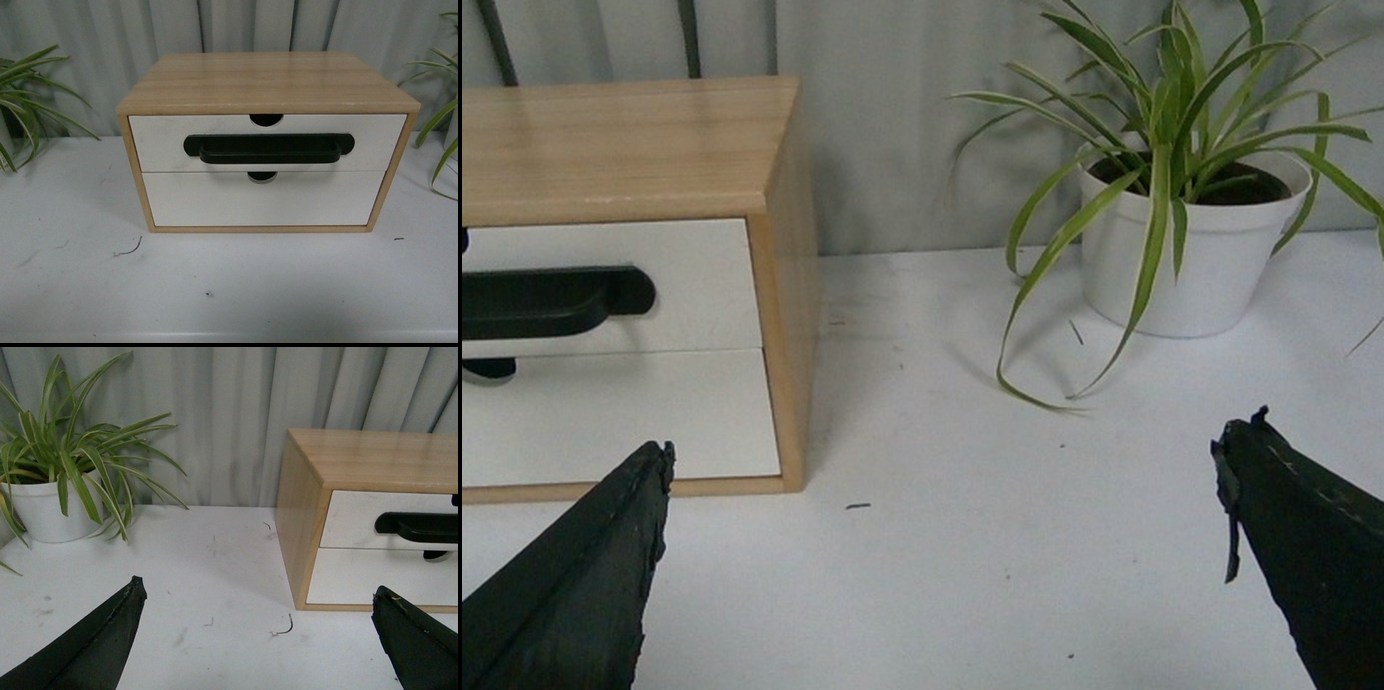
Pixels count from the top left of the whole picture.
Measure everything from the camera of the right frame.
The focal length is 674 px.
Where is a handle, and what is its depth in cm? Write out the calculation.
Pixel: (481, 306)
Endpoints: (485, 271), (488, 339)
Span in pixels = √((488 − 485)² + (339 − 271)²) = 68 px
True span ≈ 3.6 cm
Depth = focal length × true span / span in pixels = 674 × 3.6 / 68 = 35.7 cm
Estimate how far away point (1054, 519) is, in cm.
41.6
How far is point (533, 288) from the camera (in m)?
0.336
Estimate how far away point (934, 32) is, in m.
0.602
